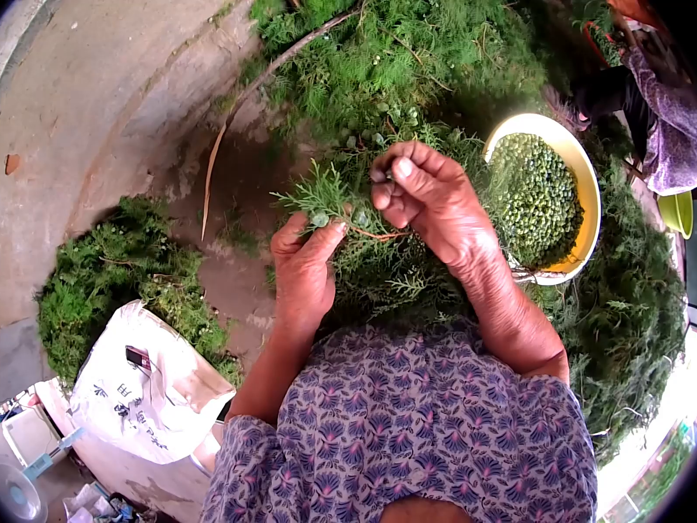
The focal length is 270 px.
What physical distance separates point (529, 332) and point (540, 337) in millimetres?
19

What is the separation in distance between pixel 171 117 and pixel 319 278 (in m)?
0.87

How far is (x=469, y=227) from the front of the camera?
202 millimetres

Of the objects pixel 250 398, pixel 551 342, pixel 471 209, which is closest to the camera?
pixel 471 209

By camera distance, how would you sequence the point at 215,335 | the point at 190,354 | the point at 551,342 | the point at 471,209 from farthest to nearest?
the point at 215,335
the point at 190,354
the point at 551,342
the point at 471,209

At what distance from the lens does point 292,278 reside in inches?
9.10

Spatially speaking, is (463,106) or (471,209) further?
(463,106)

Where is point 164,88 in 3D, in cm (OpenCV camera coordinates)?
(-53.0, -51.3, 52.1)

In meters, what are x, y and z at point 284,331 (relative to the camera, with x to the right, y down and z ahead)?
(-0.062, 0.068, 0.250)

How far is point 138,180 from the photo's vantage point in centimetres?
72.3

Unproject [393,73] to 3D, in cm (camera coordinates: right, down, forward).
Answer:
(13.7, -52.6, 61.0)

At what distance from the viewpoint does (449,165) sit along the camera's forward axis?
21.0 centimetres

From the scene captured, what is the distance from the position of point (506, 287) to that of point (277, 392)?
0.861 ft

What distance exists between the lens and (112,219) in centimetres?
63.7

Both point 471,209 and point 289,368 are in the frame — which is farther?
point 289,368

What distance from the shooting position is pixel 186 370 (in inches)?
27.67

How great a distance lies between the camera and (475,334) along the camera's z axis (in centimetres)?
30.1

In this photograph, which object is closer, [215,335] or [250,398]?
[250,398]

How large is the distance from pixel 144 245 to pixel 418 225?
0.87m

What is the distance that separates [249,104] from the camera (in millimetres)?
726

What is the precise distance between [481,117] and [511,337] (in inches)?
28.94

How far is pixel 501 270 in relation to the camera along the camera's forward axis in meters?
0.22

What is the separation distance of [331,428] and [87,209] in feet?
3.33
